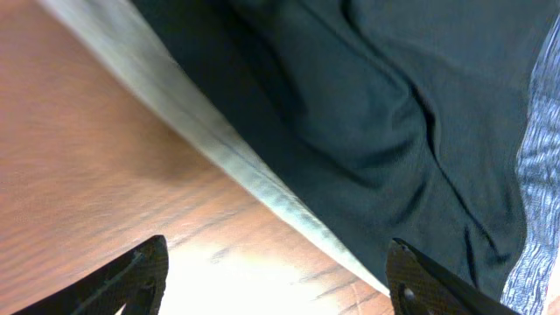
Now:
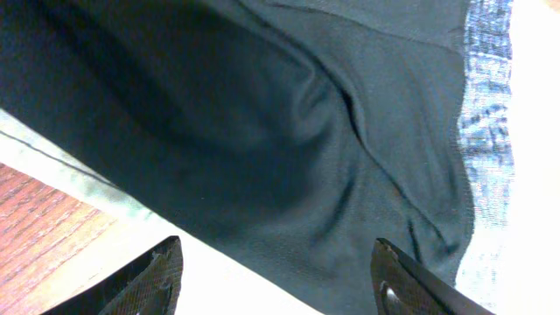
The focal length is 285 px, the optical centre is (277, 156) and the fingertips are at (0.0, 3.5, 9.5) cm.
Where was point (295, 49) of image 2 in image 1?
[397, 75]
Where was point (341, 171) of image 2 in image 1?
[416, 175]
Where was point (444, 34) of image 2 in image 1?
[512, 81]
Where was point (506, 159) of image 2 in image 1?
[558, 192]
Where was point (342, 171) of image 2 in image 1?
[417, 175]
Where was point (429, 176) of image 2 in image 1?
[488, 193]
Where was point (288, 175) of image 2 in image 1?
[371, 170]
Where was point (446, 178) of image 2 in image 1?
[503, 197]
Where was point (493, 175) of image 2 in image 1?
[545, 203]
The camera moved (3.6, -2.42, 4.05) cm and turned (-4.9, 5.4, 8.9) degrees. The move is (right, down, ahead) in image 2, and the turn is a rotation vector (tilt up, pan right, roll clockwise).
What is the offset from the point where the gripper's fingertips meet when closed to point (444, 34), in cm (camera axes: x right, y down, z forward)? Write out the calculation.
In image 1: (512, 81)
Lens distortion: small, but there's too little parallax to triangulate reliably
Depth ≈ 17.3 cm
Right of the camera = (x − centre x) × depth / focal length = (444 − 277) × 17.3 / 285 = 10.1 cm
Down from the camera = (y − centre y) × depth / focal length = (34 − 156) × 17.3 / 285 = -7.4 cm
From the fingertips = (right, down, depth) − fingertips = (10.1, -7.4, 17.3) − (0.0, 3.5, 9.5) = (10.1, -10.9, 7.8) cm
Between the fingers? no
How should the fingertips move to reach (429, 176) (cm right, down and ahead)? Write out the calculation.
In image 1: (488, 193)
Lens distortion: small
Corrected for the turn = (488, 193) rotated by (4.9, -5.4, -8.9) degrees = (450, 138)
Shift in y = 138 − 176 = -38 px
Pixels from centre = 138 − 156 = -18 px
Depth = (focal length × move down − pixels from centre × move ahead) / shift = (285 × (-2.42) − (-18) × 4.05) / (-38) = (-689.7 − (-72.9)) / (-38) = -616.8 / (-38) = 16.2 cm
Right of the camera = (x − centre x) × depth / focal length = (429 − 277) × 16.2 / 285 = 8.6 cm
Down from the camera = (y − centre y) × depth / focal length = (176 − 156) × 16.2 / 285 = 1.1 cm
From the fingertips = (right, down, depth) − fingertips = (8.6, 1.1, 16.2) − (0.0, 3.5, 9.5) = (8.6, -2.4, 6.7) cm
Between the fingers? no
